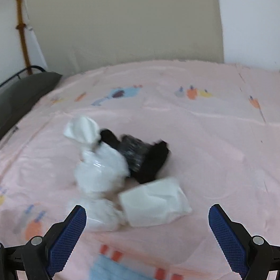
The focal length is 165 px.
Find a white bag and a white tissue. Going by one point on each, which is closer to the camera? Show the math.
White bag: at (100, 171), depth ≈ 21.2 cm
White tissue: at (155, 202), depth ≈ 18.8 cm
Depths: 18.8 < 21.2
Closer: white tissue
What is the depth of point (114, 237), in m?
0.201
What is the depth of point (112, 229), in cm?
19.9
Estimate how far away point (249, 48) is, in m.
0.513
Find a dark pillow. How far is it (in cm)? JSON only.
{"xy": [13, 102], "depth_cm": 53.3}
